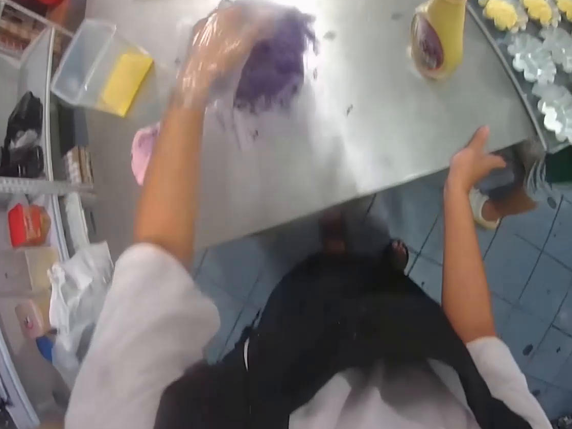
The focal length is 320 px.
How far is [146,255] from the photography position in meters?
0.286

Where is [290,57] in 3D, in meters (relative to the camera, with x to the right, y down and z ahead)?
(0.007, -0.266, 0.487)

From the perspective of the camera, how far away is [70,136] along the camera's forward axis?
6.165ft

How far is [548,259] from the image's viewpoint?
115.7 cm

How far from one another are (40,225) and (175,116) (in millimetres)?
1449

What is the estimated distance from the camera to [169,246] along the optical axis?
13.27 inches

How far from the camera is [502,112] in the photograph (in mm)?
420

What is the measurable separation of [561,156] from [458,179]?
1.345 meters

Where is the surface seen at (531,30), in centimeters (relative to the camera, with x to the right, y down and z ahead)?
(45.2, -34.0, 37.1)

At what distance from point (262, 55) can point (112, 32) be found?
285 millimetres

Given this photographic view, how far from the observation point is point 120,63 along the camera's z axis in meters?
0.579

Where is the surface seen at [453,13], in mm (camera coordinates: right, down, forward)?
(207, -250, 292)

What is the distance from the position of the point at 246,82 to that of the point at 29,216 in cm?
139.2

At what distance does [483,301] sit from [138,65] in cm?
76.3

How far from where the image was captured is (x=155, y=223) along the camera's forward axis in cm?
31.7

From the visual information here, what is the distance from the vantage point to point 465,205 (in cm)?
42.1

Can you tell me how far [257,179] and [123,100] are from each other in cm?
35.4

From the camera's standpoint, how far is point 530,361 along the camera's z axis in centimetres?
115.7
